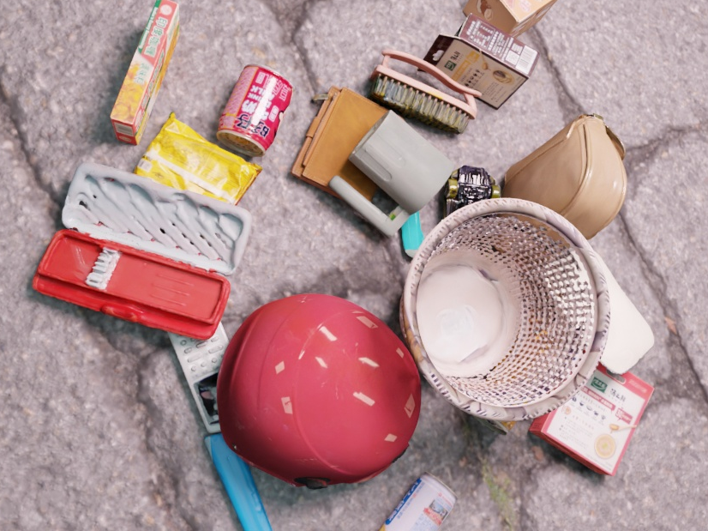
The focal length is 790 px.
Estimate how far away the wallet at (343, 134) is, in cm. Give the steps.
Edge pixels: (368, 98), (327, 193)
Actual span ≈ 12.9 cm
Apparent span = √((368 - 327)² + (193 - 98)²) = 103 px
Depth = focal length · actual span / apparent span = 790 · 12.9 / 103 = 98.9 cm
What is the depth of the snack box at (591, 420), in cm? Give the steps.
Edge pixels: (631, 372), (576, 460)
Actual span ≈ 13.3 cm
Apparent span = √((631 - 576)² + (460 - 372)²) = 104 px
Depth = focal length · actual span / apparent span = 790 · 13.3 / 104 = 101.0 cm
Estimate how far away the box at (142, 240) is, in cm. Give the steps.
Edge pixels: (53, 235), (229, 292)
Actual span ≈ 20.4 cm
Apparent span = √((229 - 53)² + (292 - 235)²) = 185 px
Depth = focal length · actual span / apparent span = 790 · 20.4 / 185 = 87.1 cm
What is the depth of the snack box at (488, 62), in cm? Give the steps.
Edge pixels: (438, 35), (515, 91)
Actual span ≈ 12.4 cm
Apparent span = √((515 - 438)² + (91 - 35)²) = 95 px
Depth = focal length · actual span / apparent span = 790 · 12.4 / 95 = 103.1 cm
